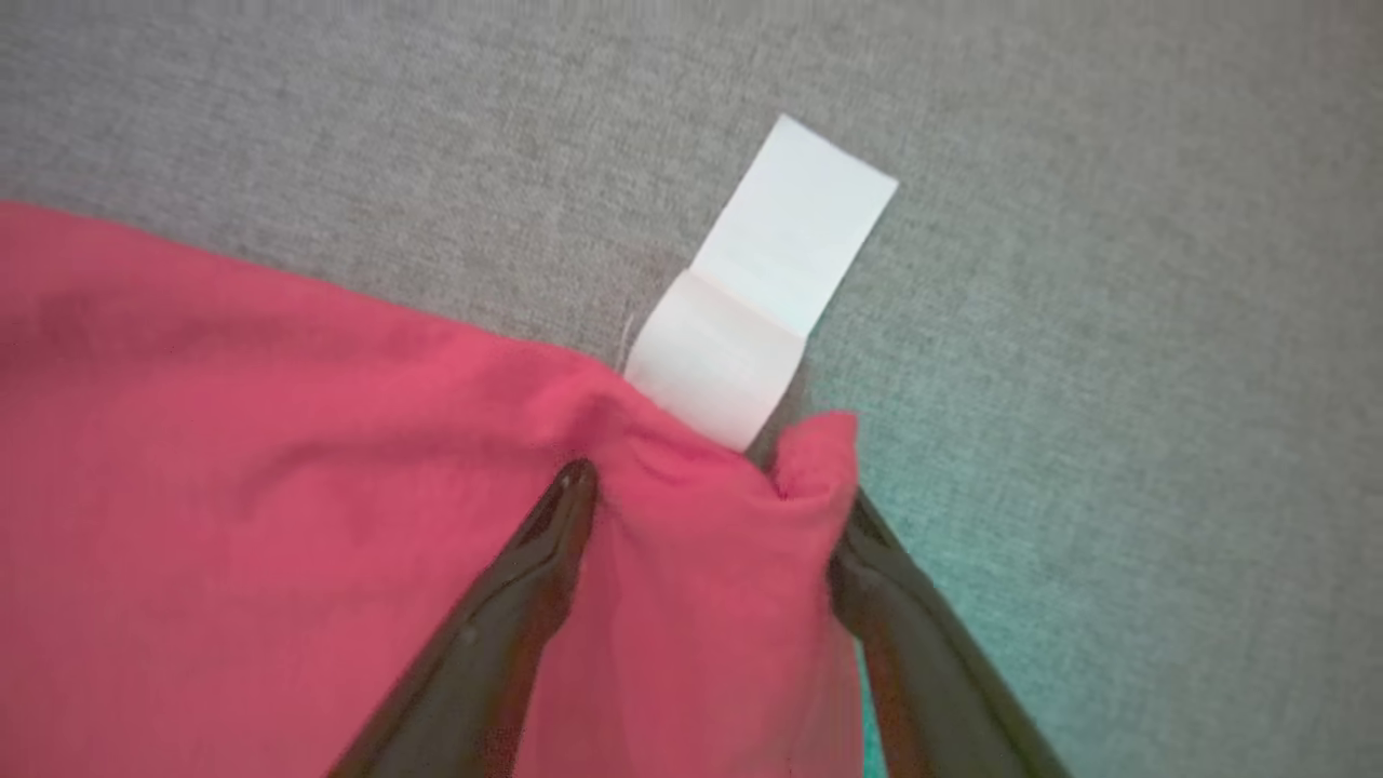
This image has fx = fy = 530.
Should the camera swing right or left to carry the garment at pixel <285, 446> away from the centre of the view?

Right.

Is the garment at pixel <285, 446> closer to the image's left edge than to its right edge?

Yes.

